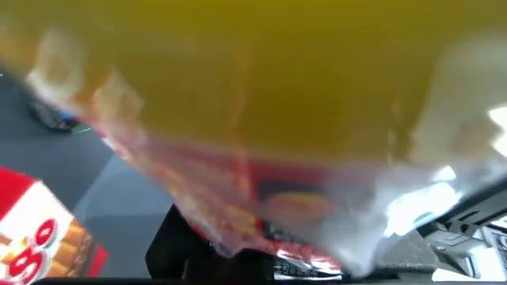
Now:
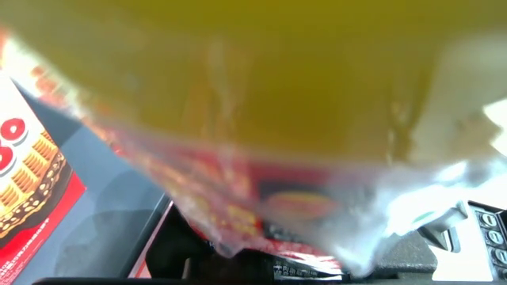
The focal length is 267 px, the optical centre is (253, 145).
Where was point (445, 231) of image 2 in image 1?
[466, 258]
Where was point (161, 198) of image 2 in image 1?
hidden
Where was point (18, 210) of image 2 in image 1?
out of view
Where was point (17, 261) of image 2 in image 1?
out of view
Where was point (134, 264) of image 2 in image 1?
out of view
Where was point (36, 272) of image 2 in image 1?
out of view
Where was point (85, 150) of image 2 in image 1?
[102, 206]
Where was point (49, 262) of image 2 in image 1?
out of view
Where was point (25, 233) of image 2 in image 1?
out of view
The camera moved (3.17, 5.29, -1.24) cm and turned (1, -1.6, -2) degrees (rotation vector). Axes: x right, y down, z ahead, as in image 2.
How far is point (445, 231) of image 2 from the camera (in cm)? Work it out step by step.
Same point in image 1: (466, 258)
Lens distortion: small
Without the rotation = (466, 258) rotated by (-1, 1.6, 2) degrees = (476, 274)
Parallax in y = 274 - 231 = 43 px
Pixels from centre = 274 - 145 = 129 px
Depth = (focal length × move down - pixels from centre × move ahead) / parallax = (267 × 5.29 - 129 × (-1.24)) / 43 = (1412.43 - (-159.96)) / 43 = 1572.39 / 43 = 36.6 cm
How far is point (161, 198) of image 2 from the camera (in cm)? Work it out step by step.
Same point in image 1: hidden, so can't triangulate
Depth by eye ≈ 25.6 cm
